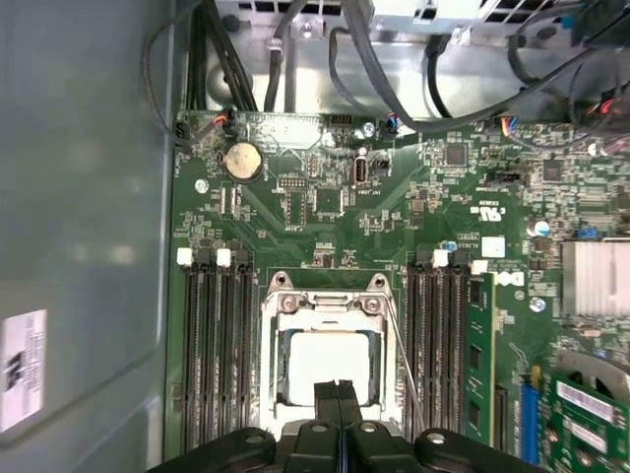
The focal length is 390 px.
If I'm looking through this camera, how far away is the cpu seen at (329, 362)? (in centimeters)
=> That's 21.1 centimeters.
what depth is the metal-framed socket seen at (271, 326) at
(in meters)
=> Approximately 0.217 meters.
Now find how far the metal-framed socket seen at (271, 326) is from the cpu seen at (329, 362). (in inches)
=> ~1.5 inches
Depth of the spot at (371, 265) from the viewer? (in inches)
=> Roughly 8.7 inches from the viewpoint.
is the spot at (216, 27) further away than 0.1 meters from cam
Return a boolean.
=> true
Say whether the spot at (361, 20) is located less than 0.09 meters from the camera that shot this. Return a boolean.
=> false
